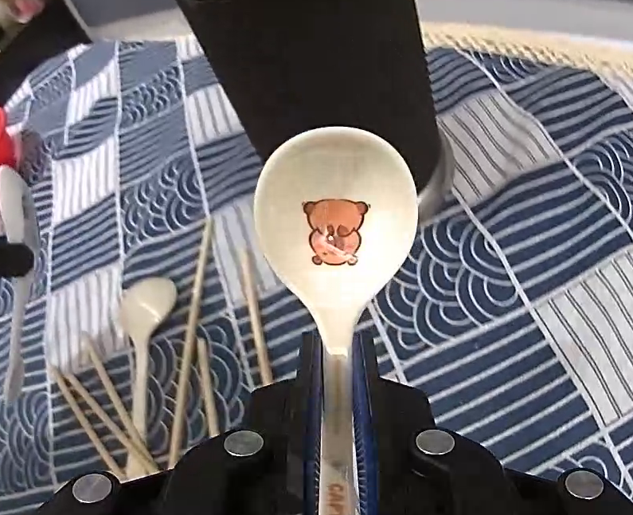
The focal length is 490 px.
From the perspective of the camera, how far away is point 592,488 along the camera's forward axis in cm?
6.6

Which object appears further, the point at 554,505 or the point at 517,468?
the point at 517,468

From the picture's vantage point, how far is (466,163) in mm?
290

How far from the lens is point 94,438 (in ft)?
0.859

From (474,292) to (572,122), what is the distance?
140mm

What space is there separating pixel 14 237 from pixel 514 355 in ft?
0.866

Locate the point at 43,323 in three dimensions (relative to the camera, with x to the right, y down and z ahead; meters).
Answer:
(-0.205, 0.052, 0.325)

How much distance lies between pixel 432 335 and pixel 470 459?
16.6 cm

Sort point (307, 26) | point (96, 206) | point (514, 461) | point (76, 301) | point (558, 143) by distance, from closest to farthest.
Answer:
1. point (307, 26)
2. point (514, 461)
3. point (558, 143)
4. point (76, 301)
5. point (96, 206)

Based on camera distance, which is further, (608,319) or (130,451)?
(130,451)

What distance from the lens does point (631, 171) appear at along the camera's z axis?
249mm

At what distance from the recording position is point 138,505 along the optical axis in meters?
0.071

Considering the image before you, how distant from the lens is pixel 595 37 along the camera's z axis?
317 millimetres

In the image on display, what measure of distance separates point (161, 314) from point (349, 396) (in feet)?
0.651

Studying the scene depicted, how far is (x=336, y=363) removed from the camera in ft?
0.410

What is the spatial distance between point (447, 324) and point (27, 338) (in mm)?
297

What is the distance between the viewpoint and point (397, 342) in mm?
245

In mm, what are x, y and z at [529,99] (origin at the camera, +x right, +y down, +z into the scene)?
(146, -107, 301)

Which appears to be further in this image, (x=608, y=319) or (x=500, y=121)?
(x=500, y=121)

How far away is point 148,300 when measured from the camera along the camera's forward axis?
29.6 centimetres

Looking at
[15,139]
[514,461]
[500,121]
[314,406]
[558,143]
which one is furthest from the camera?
[15,139]

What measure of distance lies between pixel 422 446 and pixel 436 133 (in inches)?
8.71

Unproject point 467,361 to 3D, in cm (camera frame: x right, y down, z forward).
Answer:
(7.3, 5.1, 22.8)
